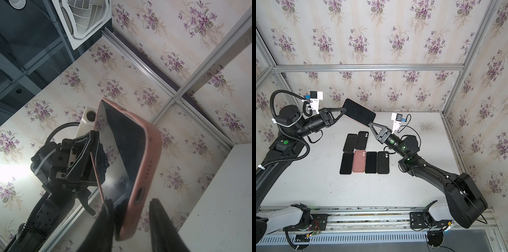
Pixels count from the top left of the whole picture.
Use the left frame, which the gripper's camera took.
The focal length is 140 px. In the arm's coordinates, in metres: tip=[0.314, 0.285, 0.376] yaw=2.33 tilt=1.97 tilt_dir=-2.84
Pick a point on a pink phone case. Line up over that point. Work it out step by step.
Pink phone case: at (146, 163)
Where the gripper would land: (128, 205)
Offset right in the picture ≈ 0.027 m
Offset up in the picture ≈ -0.023 m (as if seen from straight overhead; perspective puts the point's pixel above the landing spot)
Picture right, in the arm's axes = (cos(yaw), sin(yaw)) = (cos(2.33), sin(2.33)) = (-0.688, 0.725)
Picture up, in the arm's axes = (-sin(yaw), cos(yaw)) = (-0.725, -0.688)
Move = offset right × picture right + offset up × picture up = 0.027 × (-0.688, 0.725) + (-0.023) × (-0.725, -0.688) = (-0.002, 0.035) m
Goal = tip + move = (0.314, 0.285) + (-0.002, 0.035) = (0.312, 0.320) m
Distance to move = √((-0.002)² + 0.035²) = 0.035 m
Lined up before moving (within 0.02 m)? 0.035 ≥ 0.02, so no
